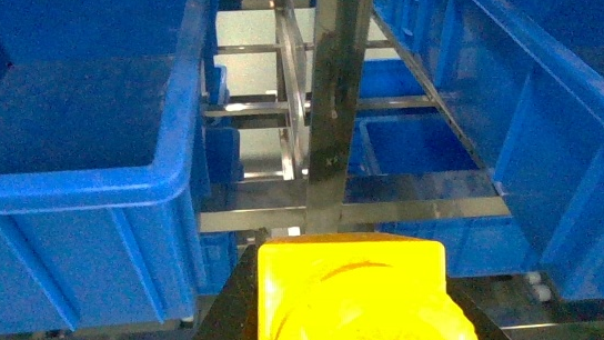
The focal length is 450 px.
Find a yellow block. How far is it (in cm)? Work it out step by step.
Position in the image: (365, 338)
Edges: (259, 326), (472, 326)
Apparent span = 472 - 259 = 213 px
Real span: about 3.0 cm
Depth = focal length * real span / apparent span = 450 * 3.0 / 213 = 6.3 cm
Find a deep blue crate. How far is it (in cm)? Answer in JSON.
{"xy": [400, 1], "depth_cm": 74.7}
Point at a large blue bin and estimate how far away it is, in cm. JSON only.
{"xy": [67, 179], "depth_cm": 23.0}
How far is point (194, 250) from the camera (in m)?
0.32
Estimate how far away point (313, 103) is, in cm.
34.0
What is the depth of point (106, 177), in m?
0.23
